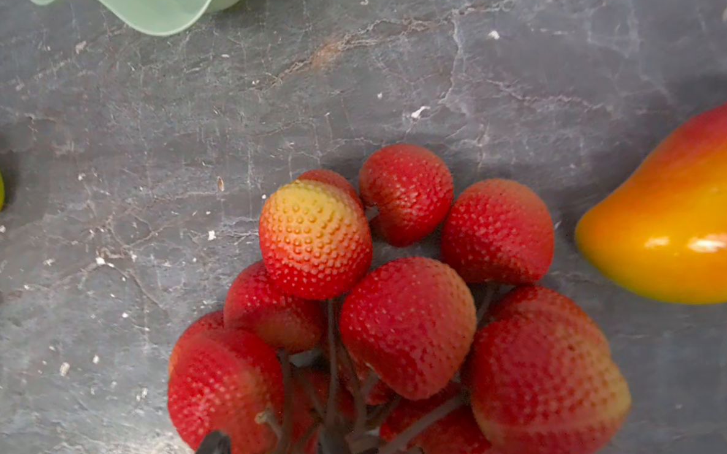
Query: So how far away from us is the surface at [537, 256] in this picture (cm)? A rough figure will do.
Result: 17 centimetres
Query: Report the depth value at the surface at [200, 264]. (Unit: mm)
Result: 198 millimetres
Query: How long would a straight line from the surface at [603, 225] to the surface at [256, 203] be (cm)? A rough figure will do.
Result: 14 centimetres
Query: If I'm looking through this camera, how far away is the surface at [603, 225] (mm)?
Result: 172 millimetres
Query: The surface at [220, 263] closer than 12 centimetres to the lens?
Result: no
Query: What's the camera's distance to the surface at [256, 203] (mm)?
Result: 204 millimetres
